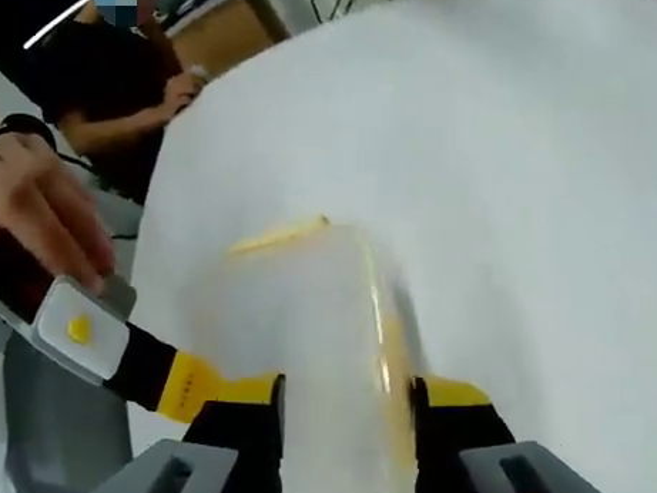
- Find the distance between the seated person at (120, 70) and the camera. In cm, please. Leave out the unit.
= 53.5
- How far away from the viewer does point (537, 425) sit? In cm, please. Leave out the unit.
= 12.6
- Estimate the camera's range to the wooden desk at (247, 26). In cm, please. Leave out the unit.
= 134.9
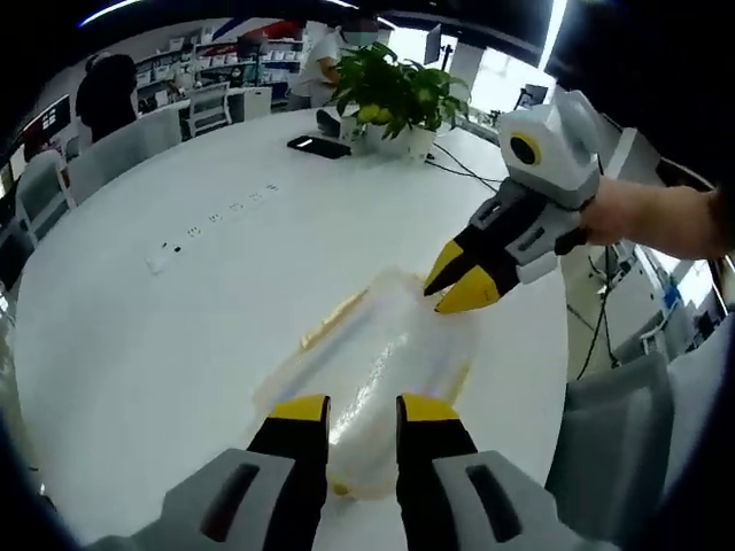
- Find the distance between the dark phone-like slab at (318, 146) and the camera. In cm, please. Leave out the unit.
= 55.7
- How far away from the viewer does point (530, 121) sit? In cm, please. Leave out the unit.
= 10.5
- Estimate the camera's range to the white power strip at (211, 219). In cm, please. Leave out the unit.
= 32.7
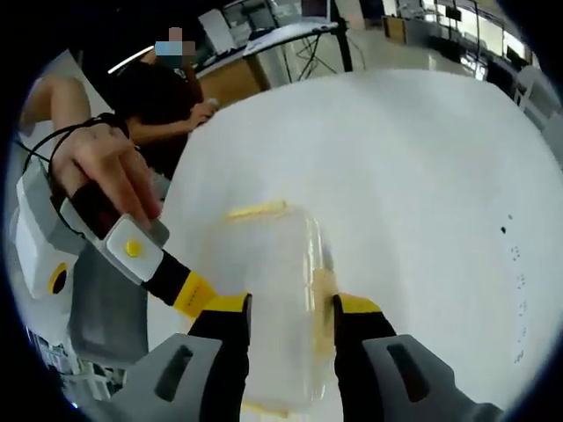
- Find the distance between the seated person at (167, 114) and the camera. In cm, please. Leave out the unit.
= 56.6
- How far away from the viewer does point (249, 175) sit? In cm, please. Leave out the unit.
= 28.9
- Estimate the camera's range to point (244, 103). In cm, please. Leave out the unit.
= 44.4
